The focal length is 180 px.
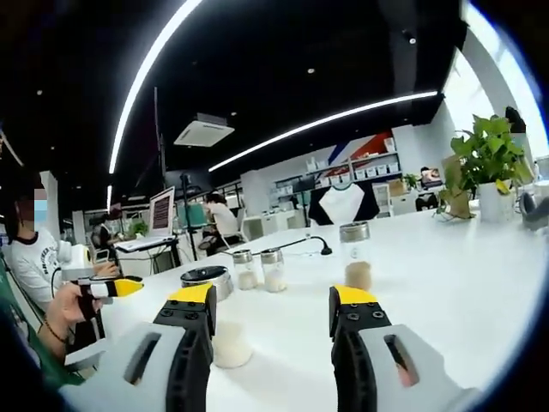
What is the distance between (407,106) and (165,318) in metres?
5.007

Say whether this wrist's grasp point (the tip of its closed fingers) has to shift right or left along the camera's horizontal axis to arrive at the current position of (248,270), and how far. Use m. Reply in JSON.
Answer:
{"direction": "left", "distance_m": 0.065}

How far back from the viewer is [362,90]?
8.317 feet

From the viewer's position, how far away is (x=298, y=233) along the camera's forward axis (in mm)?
1045

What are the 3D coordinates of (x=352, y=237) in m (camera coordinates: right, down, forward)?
(0.130, 0.051, 0.274)

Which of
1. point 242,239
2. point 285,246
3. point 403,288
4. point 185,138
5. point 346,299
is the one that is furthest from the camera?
point 185,138

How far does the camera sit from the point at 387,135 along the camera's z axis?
4.000m

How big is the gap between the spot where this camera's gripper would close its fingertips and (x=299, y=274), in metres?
0.327

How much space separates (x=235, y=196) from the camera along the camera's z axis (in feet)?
18.667

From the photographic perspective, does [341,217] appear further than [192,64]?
No

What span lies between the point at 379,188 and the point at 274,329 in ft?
8.272

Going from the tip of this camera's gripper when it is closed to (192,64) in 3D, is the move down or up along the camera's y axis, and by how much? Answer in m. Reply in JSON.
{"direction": "up", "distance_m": 1.763}

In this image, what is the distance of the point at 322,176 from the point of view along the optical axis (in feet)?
16.874

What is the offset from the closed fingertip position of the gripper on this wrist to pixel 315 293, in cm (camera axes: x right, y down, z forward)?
(7.1, 11.2, 18.6)

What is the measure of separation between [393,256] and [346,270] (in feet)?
0.597

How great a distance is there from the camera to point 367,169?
424.2cm

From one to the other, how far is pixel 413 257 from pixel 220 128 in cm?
332.5

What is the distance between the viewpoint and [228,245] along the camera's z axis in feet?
7.498

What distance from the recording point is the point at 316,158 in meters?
5.306

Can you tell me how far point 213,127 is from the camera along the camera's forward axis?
2.868m

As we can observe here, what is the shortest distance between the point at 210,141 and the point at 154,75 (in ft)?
6.568

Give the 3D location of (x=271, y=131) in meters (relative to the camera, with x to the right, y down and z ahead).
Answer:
(-0.024, -1.753, 4.045)

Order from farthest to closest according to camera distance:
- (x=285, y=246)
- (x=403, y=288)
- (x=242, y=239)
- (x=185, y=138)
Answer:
(x=185, y=138) → (x=242, y=239) → (x=285, y=246) → (x=403, y=288)

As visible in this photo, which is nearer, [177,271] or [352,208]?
[177,271]

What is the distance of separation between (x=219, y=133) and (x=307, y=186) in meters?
2.200

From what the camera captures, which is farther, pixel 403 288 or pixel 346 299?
pixel 403 288

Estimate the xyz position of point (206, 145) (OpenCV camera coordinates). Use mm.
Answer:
(-1420, -1296, 3563)
